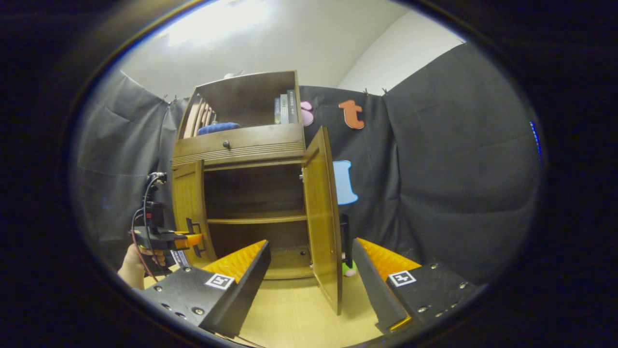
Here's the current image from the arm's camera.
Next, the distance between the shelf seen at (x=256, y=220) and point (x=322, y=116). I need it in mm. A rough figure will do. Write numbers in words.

Eight hundred eighty-two millimetres.

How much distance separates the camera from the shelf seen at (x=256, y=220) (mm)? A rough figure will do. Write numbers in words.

Five hundred eighteen millimetres.

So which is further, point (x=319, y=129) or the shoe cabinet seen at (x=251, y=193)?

The shoe cabinet seen at (x=251, y=193).

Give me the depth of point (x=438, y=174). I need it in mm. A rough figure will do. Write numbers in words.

Six hundred ninety-three millimetres.

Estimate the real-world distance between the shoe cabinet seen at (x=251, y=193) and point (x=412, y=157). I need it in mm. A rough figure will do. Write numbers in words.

One thousand seventy-five millimetres.

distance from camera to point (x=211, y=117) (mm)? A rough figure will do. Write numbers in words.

Eight hundred forty millimetres.

